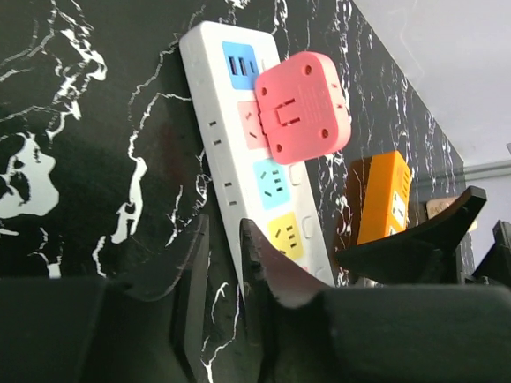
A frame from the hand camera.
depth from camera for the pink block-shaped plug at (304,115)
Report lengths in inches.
About 8.5 in
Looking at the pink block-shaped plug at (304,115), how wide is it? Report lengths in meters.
About 0.057 m
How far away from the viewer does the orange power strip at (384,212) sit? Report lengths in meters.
About 0.381 m
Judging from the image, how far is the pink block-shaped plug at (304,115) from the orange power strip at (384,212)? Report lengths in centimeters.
About 22.0 cm
